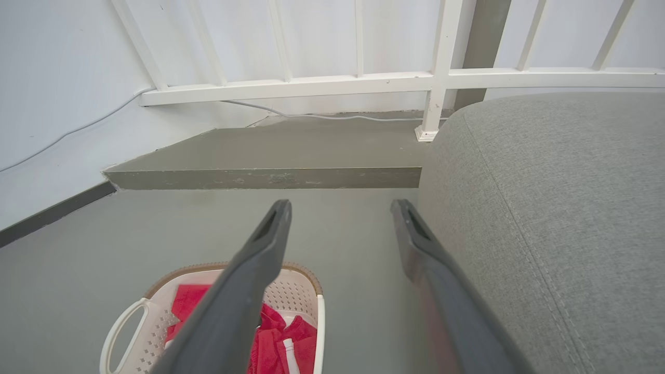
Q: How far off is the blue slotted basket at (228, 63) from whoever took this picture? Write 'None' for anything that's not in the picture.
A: None
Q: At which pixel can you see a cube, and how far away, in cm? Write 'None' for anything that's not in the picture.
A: None
Q: Estimate how far from the lens pixel (205, 159) is.
A: 77.7 centimetres.
Q: depth from camera for the basket at (150, 317)
Write 'None' for anything that's not in the picture.
A: 38.1 centimetres.
